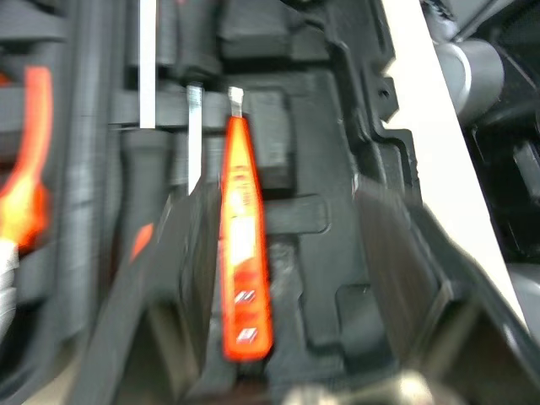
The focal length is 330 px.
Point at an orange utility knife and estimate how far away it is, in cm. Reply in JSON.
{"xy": [248, 339], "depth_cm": 12.9}
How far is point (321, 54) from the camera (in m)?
0.18
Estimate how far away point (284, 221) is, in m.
0.15
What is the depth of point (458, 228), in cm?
18.0
